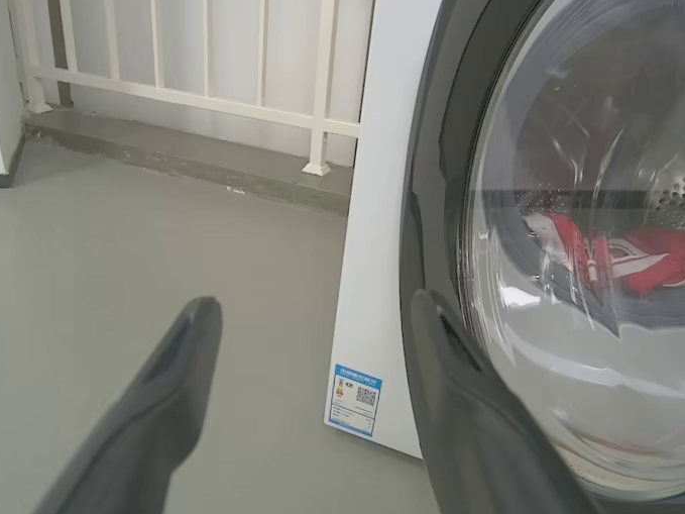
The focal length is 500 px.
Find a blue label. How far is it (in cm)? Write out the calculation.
Pixel: (353, 399)
Edges: (328, 396), (377, 405)
Size in pixels = √((377 − 328)² + (405 − 396)²) = 50 px
Real size ≈ 5.9 cm
Distance from the camera = focal length × real size / size in pixels = 500 × 5.9 / 50 = 59.0 cm
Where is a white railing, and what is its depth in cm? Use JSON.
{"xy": [207, 20], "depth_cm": 113.2}
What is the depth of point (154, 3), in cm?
115.8
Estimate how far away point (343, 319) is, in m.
0.545
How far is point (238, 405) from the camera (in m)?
0.655
